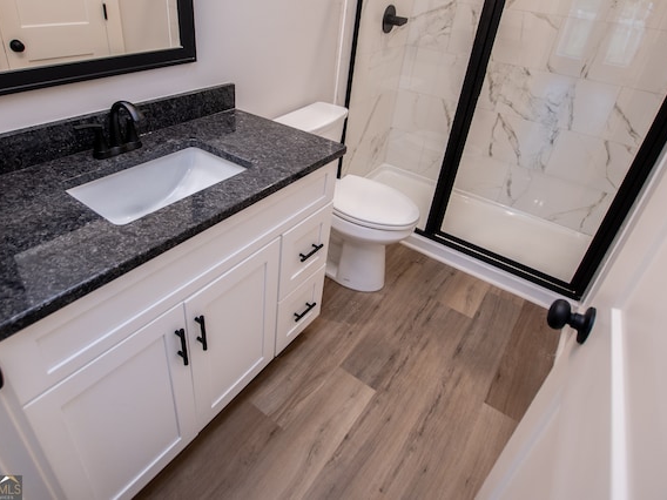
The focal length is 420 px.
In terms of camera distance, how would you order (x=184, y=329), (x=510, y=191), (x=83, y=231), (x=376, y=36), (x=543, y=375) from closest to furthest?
(x=83, y=231) < (x=184, y=329) < (x=543, y=375) < (x=376, y=36) < (x=510, y=191)

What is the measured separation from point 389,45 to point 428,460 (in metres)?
2.16

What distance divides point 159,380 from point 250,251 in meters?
0.41

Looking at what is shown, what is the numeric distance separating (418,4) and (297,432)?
243 centimetres

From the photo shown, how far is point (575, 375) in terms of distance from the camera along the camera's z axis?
2.27 feet

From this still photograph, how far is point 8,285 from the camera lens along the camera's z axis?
28.7 inches

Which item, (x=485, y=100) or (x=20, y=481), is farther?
(x=485, y=100)

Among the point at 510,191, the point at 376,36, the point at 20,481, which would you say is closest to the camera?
the point at 20,481

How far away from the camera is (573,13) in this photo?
84.8 inches

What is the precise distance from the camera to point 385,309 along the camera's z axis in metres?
2.06

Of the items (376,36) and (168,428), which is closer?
(168,428)

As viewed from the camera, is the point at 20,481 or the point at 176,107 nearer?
the point at 20,481

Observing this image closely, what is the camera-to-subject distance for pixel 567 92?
2.32 meters

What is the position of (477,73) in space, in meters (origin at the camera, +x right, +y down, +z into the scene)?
(0.71, -0.88, 2.10)

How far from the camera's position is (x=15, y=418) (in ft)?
2.19

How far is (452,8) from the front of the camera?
2.40 m

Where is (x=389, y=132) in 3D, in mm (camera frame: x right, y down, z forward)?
(390, -829, 2953)

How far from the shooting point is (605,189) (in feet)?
7.75

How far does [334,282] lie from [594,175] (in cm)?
158

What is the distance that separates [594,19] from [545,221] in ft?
3.60

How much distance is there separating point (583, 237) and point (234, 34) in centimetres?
219

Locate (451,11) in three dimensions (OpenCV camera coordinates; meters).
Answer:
(0.67, -1.37, 2.41)

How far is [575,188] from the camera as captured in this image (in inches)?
97.2
